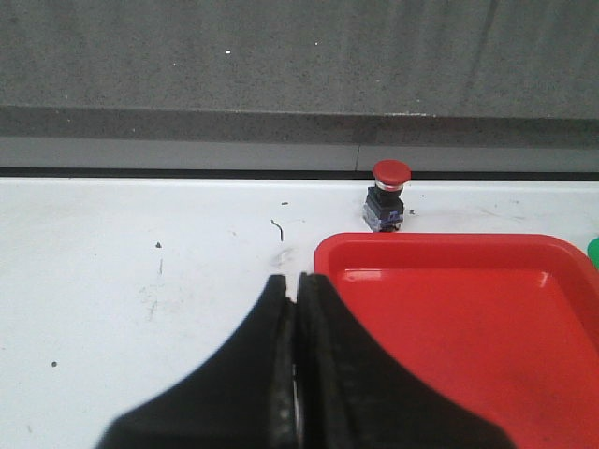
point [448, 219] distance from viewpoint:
0.524 m
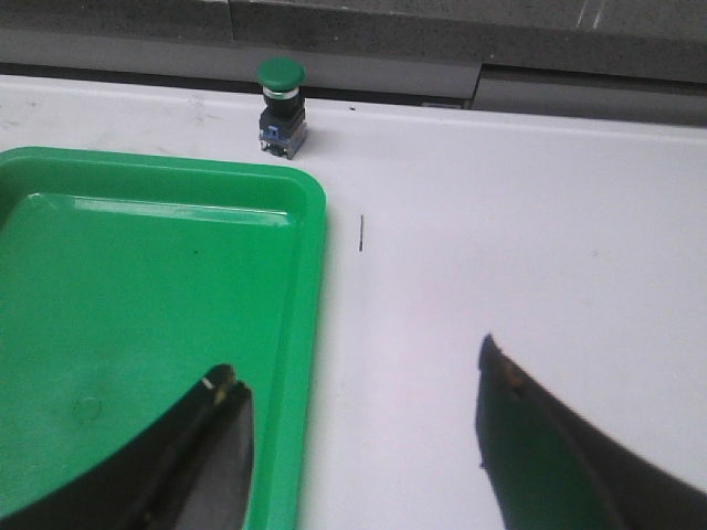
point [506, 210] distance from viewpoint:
0.455 m
